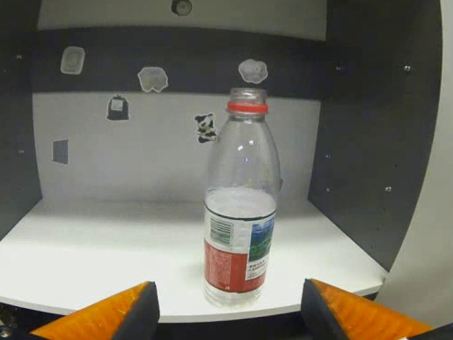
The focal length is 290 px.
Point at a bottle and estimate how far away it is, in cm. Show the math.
Position in the image: (244, 181)
Edges: (206, 194), (276, 199)
Apparent span = √((276 - 206)² + (199 - 194)²) = 70 px
Real span ≈ 5.4 cm
Depth = focal length · real span / apparent span = 290 · 5.4 / 70 = 22.4 cm
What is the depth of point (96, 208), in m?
0.439
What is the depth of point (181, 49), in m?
0.440
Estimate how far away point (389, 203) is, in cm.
31.4
